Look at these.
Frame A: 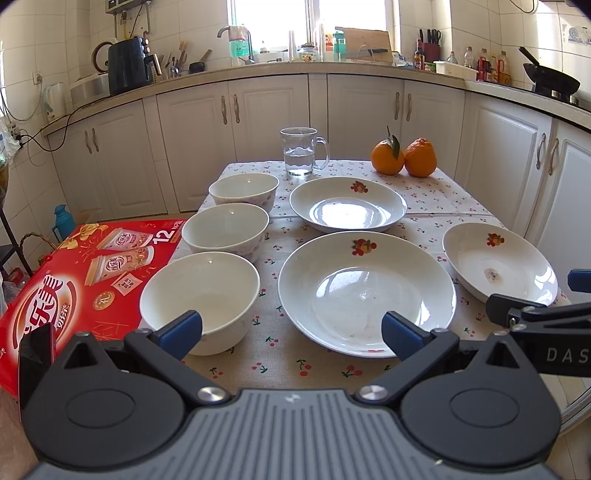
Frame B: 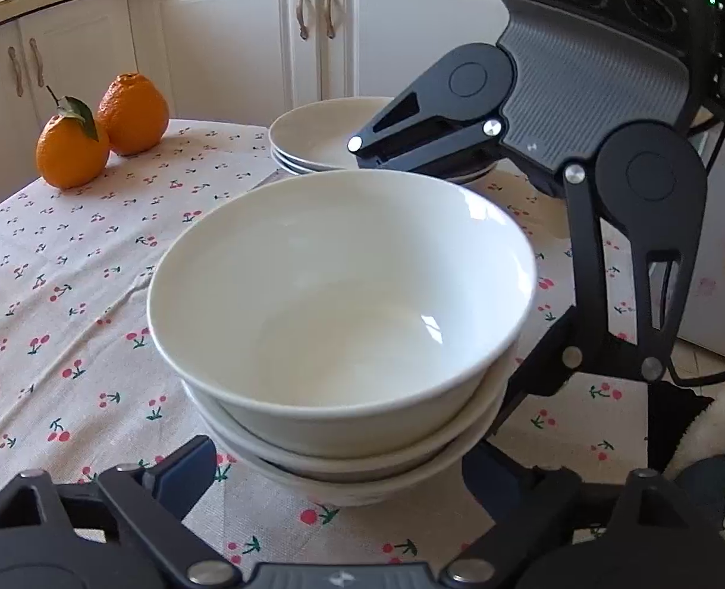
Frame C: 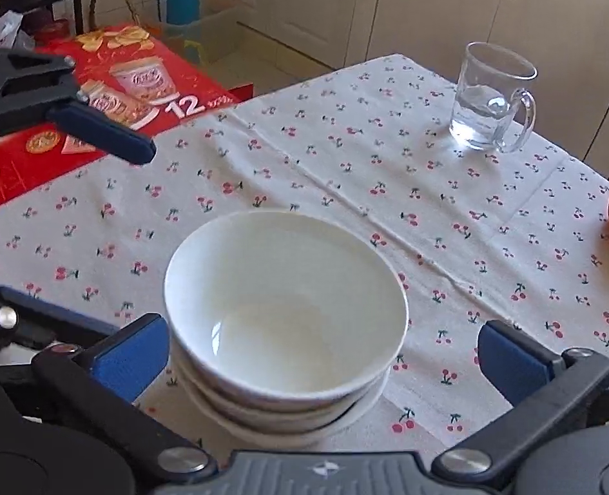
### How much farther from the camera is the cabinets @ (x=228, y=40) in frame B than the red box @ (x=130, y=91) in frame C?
17.5 inches.

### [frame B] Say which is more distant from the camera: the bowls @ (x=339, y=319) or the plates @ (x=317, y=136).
The plates.

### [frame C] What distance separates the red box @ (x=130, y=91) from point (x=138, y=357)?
19.9 inches.

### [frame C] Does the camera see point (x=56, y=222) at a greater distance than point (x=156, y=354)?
Yes.

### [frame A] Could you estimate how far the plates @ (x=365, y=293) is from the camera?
11.3 inches.

